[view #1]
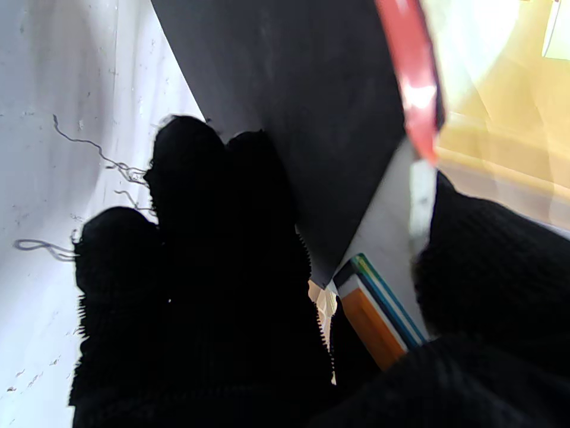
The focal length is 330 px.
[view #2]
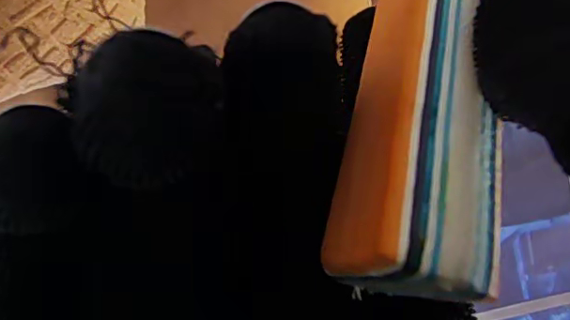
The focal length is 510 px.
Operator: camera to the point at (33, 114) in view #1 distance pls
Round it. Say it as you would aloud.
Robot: Fifteen centimetres
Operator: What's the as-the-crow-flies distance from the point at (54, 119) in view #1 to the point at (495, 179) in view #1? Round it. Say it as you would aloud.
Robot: Fifty-five centimetres
